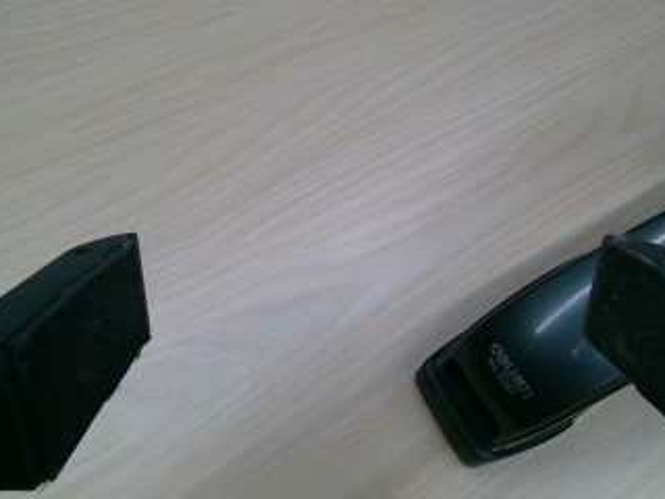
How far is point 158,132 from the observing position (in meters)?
0.281

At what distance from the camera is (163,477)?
0.182 m

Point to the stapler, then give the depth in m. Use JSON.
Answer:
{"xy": [528, 364], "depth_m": 0.158}

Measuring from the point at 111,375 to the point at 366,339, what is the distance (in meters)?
0.145

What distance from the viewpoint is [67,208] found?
0.823ft

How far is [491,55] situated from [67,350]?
33.4cm

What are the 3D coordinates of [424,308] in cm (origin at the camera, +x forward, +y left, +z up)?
(22.0, -4.5, -2.9)

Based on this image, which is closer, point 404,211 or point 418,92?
point 404,211

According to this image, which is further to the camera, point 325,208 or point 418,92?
point 418,92

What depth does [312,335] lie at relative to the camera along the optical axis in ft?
0.699

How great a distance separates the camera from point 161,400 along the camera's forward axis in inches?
7.79

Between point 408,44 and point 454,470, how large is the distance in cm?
28.0

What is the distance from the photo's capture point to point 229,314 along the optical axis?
0.219m

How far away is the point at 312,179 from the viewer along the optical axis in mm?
262

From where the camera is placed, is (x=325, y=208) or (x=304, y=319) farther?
(x=325, y=208)

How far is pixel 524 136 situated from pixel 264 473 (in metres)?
0.239

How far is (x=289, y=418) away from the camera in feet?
0.636

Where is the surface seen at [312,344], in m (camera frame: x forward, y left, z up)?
(0.211, 0.009, -0.044)
